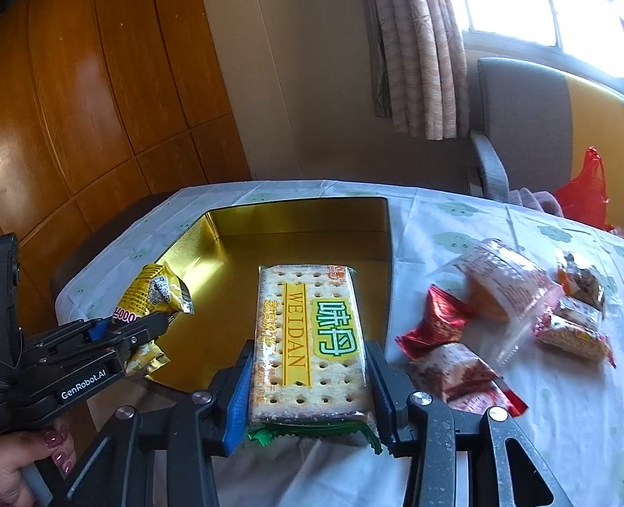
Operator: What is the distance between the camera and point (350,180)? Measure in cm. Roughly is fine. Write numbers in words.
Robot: One hundred fifty-two centimetres.
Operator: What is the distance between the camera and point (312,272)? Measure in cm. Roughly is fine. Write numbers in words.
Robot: Fourteen centimetres.
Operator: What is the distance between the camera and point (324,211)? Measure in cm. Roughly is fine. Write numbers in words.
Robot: Thirty-six centimetres.
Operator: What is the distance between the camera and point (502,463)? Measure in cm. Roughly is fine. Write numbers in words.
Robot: Four centimetres.
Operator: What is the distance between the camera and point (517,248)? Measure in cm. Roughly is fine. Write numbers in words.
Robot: Twenty-eight centimetres.
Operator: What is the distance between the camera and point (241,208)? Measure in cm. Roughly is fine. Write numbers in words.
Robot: Thirty-eight centimetres.
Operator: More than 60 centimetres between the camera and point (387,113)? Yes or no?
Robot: Yes.
